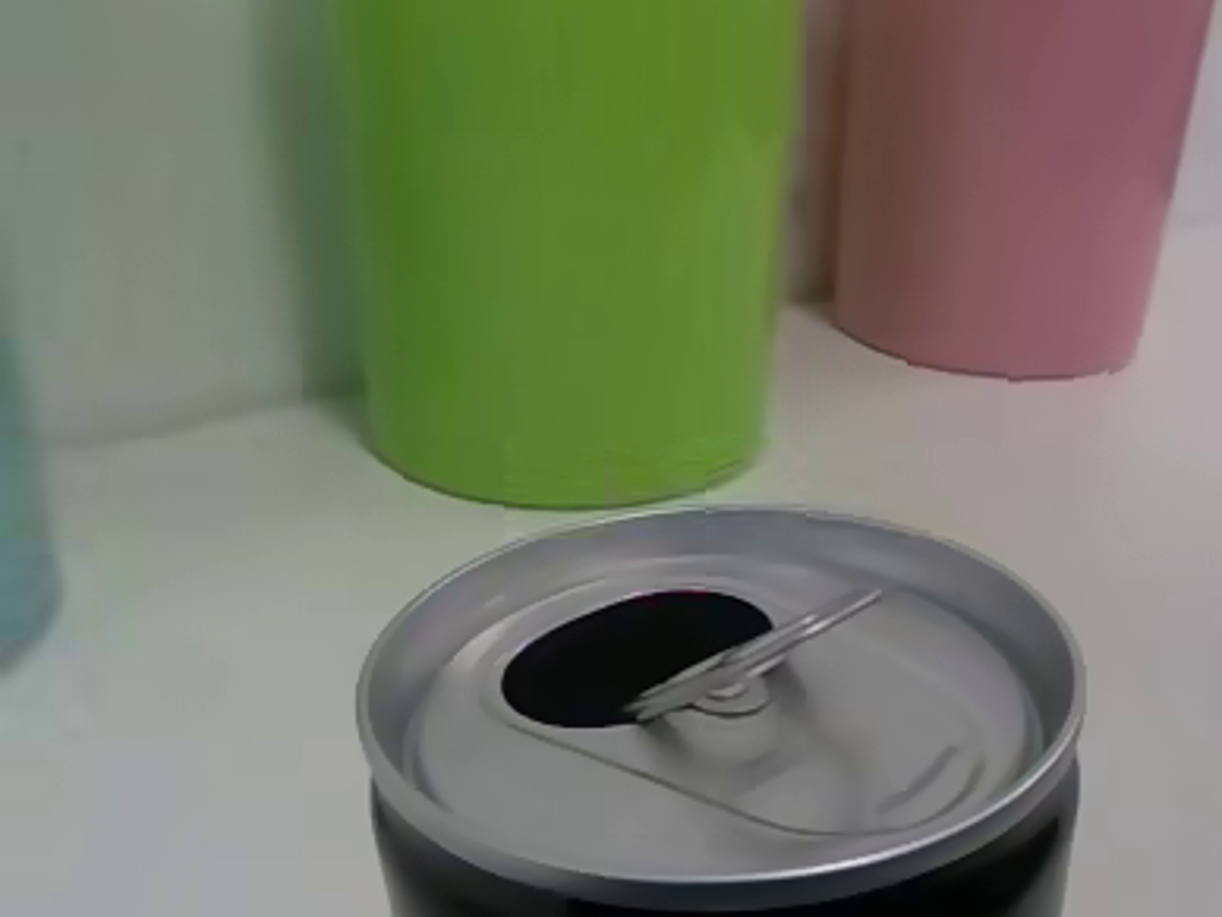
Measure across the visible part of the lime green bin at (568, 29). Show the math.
Real size ≈ 14.1 cm
Opposite edges: (346, 109), (793, 123)
Apparent size = √((793 − 346)² + (123 − 109)²) = 447 px
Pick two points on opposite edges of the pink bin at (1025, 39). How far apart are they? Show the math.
Real size ≈ 14.9 cm
Opposite edges: (847, 78), (1189, 104)
Apparent size = √((1189 − 847)² + (104 − 78)²) = 343 px
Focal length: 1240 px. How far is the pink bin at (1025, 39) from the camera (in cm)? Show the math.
Distance from the camera = focal length × real size ÷ apparent size = 1240 × 14.9 ÷ 343 = 53.9 cm
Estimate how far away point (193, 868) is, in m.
0.259
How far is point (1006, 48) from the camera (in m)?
0.495
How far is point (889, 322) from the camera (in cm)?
56.9
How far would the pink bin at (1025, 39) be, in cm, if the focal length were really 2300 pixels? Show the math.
Distance from the camera = focal length × real size ÷ apparent size = 2300 × 14.9 ÷ 343 = 99.9 cm
